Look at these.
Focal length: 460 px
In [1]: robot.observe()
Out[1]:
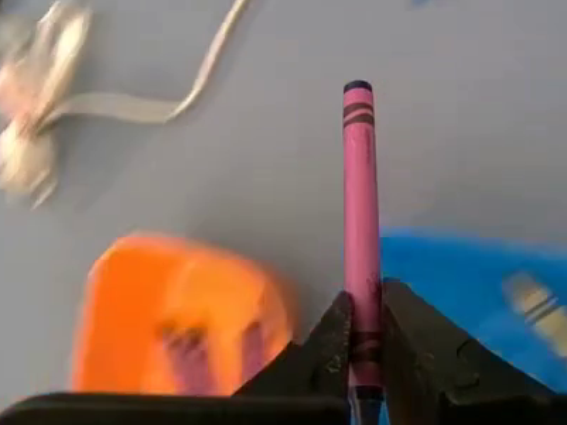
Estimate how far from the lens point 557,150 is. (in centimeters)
21.5
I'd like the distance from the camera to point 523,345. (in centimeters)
21.5
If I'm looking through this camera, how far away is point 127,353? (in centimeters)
27.0
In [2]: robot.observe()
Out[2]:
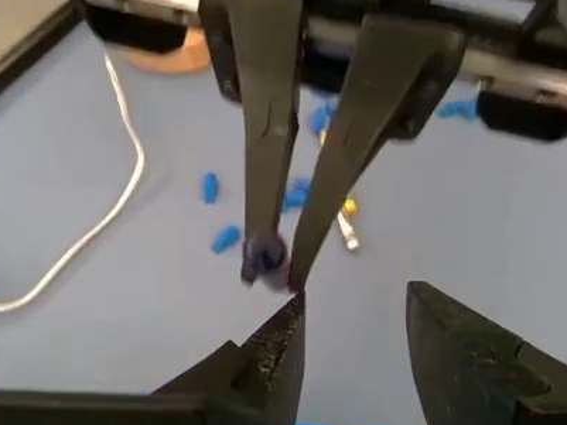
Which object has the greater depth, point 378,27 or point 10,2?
point 10,2
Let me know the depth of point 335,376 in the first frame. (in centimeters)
6.2
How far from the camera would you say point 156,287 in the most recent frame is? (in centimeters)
34.5
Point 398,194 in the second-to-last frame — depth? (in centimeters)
24.2
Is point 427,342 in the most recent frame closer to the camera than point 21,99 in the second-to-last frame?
yes
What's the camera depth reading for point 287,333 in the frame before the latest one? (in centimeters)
23.3
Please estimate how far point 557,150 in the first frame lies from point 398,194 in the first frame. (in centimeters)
7.9
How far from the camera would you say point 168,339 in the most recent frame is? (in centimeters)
32.1
